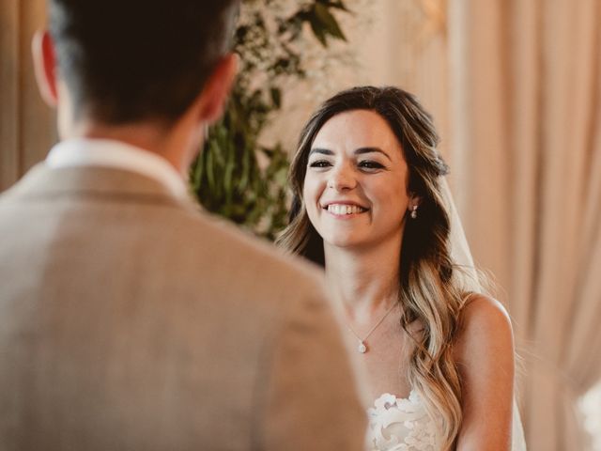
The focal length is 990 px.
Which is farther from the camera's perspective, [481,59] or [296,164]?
[481,59]

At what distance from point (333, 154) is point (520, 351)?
1370mm

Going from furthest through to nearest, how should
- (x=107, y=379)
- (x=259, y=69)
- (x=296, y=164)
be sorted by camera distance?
(x=259, y=69) → (x=296, y=164) → (x=107, y=379)

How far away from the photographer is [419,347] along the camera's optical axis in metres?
2.43

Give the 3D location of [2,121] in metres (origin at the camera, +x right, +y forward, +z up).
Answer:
(-0.85, 2.82, 0.30)

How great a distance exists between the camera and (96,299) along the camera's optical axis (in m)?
0.90

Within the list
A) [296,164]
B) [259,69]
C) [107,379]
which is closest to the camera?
[107,379]

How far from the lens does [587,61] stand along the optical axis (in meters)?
3.59

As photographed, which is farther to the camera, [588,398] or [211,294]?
[588,398]

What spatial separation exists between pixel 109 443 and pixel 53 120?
7.21 ft

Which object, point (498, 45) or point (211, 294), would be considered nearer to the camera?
point (211, 294)

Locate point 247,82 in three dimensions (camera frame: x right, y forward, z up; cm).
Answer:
(-18, 344, 50)

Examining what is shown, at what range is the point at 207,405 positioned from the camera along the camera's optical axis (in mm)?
887

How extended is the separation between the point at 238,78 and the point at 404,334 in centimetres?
131

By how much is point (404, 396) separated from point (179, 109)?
1.59 meters

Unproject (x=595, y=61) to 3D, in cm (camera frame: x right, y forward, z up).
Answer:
(108, 361, 60)

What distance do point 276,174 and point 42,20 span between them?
923mm

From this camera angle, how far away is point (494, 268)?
361 centimetres

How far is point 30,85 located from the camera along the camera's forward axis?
291 centimetres

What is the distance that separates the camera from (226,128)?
335 cm

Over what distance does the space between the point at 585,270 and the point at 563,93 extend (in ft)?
2.11

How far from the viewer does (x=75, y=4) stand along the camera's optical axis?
955mm

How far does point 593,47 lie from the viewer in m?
3.61
